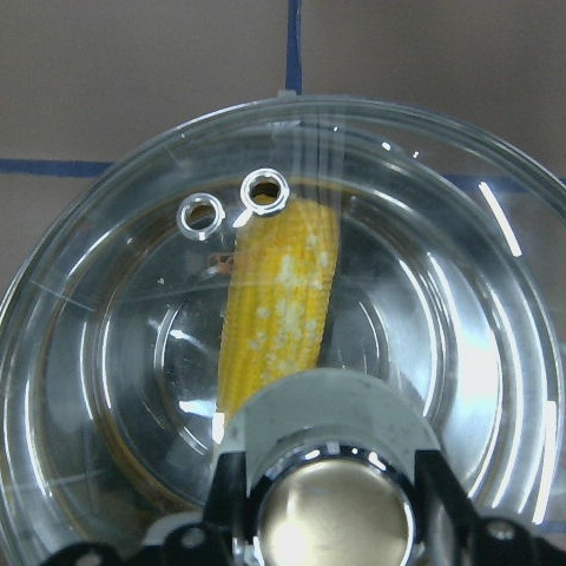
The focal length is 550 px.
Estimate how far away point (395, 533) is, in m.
0.137
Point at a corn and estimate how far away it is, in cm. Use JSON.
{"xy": [280, 307], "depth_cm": 25.8}
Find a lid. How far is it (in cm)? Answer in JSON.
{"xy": [488, 307], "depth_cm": 24.2}
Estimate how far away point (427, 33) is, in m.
0.339
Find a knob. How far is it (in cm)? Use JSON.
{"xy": [334, 518], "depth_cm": 13.7}
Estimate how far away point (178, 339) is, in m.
0.279
